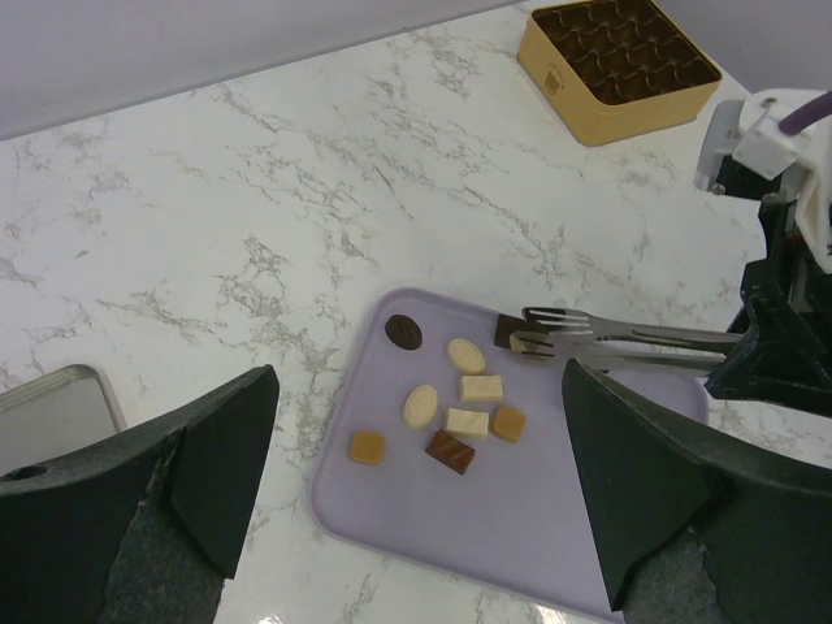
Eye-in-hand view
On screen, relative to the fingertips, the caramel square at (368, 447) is lower.
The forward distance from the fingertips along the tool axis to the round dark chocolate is 0.19 meters.
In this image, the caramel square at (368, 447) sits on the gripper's left.
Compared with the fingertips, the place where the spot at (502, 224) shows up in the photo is higher.
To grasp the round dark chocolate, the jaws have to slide left.
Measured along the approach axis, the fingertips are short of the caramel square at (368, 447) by 0.09 meters.
